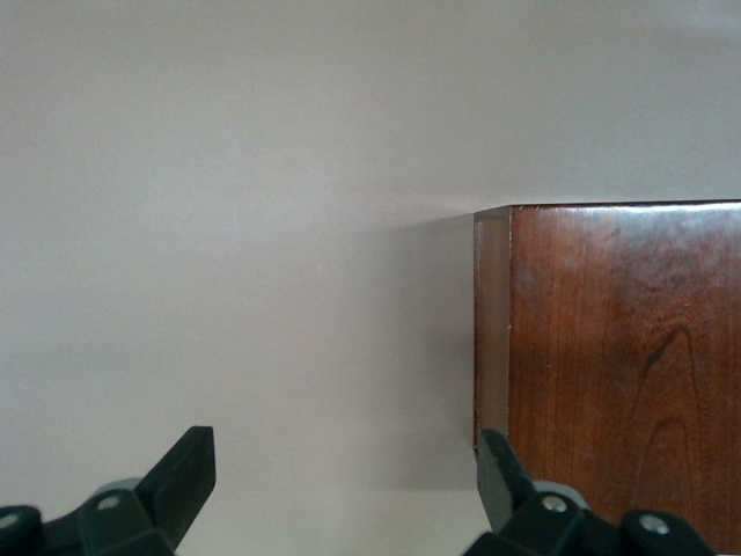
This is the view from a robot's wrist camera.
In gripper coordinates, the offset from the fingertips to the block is 22.8 cm to the right, 2.0 cm up and 25.5 cm forward.
